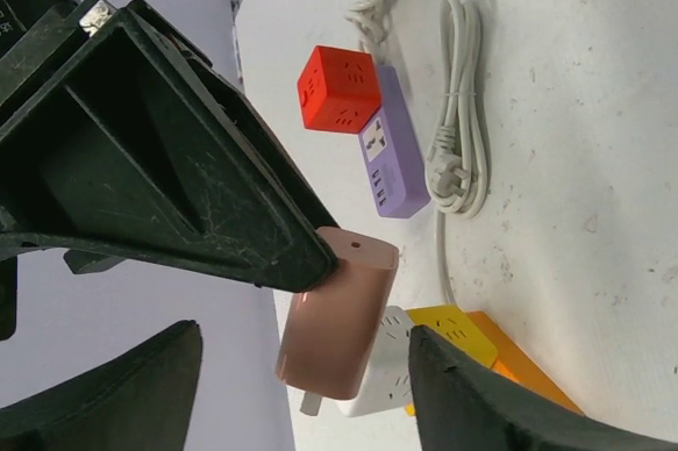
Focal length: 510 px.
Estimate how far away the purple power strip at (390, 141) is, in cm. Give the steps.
True size ≈ 5.6 cm
Edge pixels: (362, 149), (415, 136)
Size in the image = √((415 - 362)² + (149 - 136)²) = 55 px
Distance = focal length · true size / size in the image = 510 · 5.6 / 55 = 51.9 cm
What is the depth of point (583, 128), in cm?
33.8
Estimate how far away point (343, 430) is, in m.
0.64
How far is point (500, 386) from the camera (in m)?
0.10
